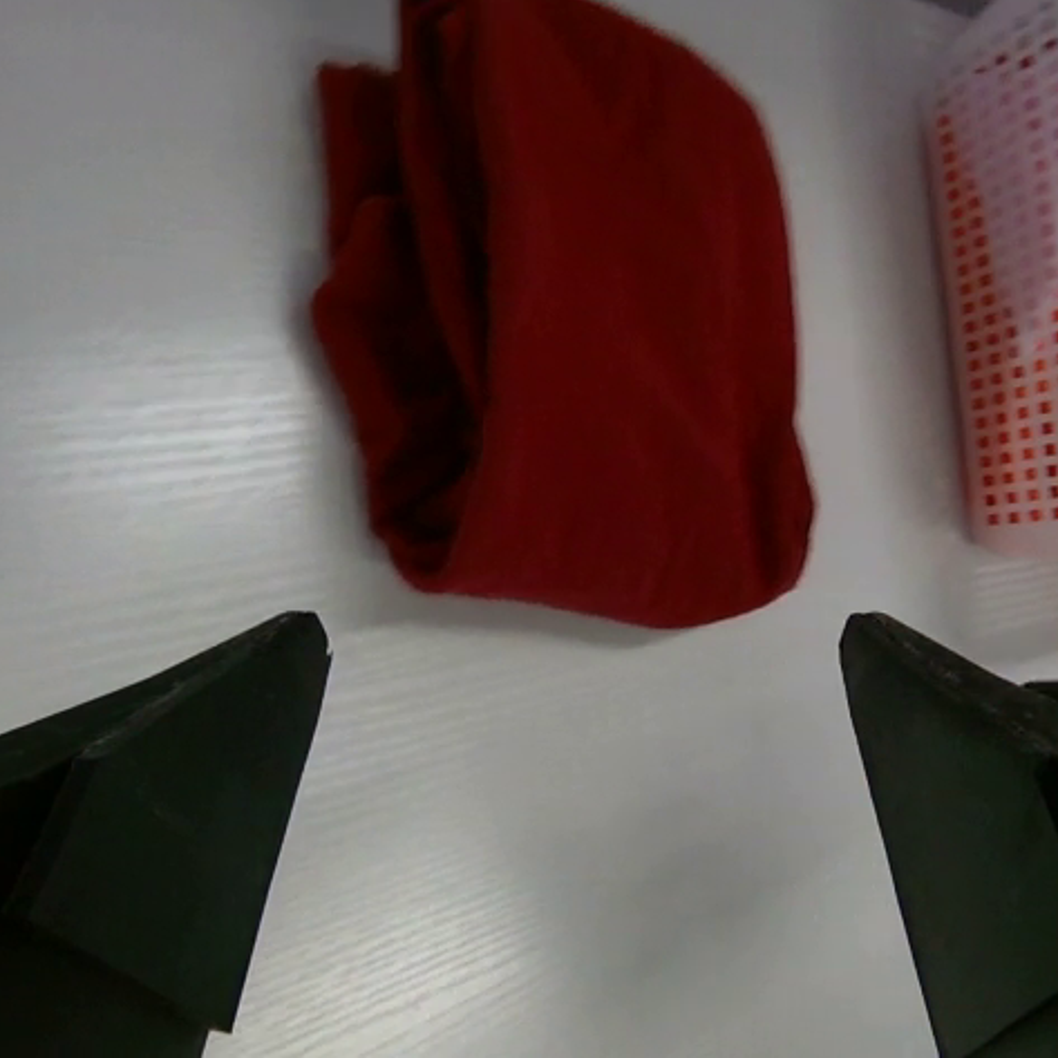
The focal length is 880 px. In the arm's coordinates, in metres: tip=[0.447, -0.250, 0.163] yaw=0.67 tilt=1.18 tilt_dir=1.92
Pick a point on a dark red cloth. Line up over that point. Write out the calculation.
Dark red cloth: pixel (555, 332)
Spot straight below the gripper: (309, 658)
Gap right in the image ≈ 0.040 m
Gap up in the image ≈ 0.088 m
Image right, in the arm's axes = (cos(yaw), sin(yaw)) = (cos(0.67), sin(0.67)) = (0.784, 0.621)
Image up, in the arm's axes = (-sin(yaw), cos(yaw)) = (-0.621, 0.784)
Move = gap right × image right + gap up × image up = 0.040 × (0.784, 0.621) + 0.088 × (-0.621, 0.784) = (-0.023, 0.094) m
New position = tip + move = (0.447, -0.250) + (-0.023, 0.094) = (0.424, -0.156) m
Length of the move = √((-0.023)² + 0.094²) = 0.097 m
Lined up already (within 0.02 m)? 0.097 ≥ 0.02, so no
